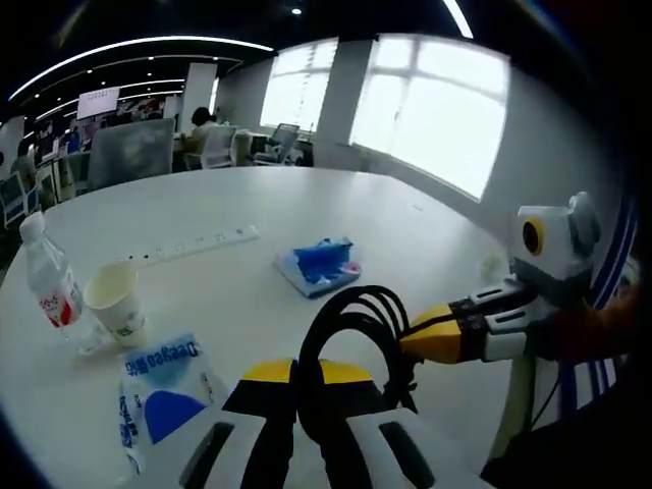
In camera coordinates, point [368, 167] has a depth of 2.32 meters.
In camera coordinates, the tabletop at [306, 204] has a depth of 0.60 meters.
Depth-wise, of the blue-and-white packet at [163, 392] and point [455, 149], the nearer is the blue-and-white packet at [163, 392].
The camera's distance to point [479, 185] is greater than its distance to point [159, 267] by 1.18 meters.
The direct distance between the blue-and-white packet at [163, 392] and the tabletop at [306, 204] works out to 0.55 meters.
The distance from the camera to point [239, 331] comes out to 0.25 meters.
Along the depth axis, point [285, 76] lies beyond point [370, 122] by 0.61 meters.
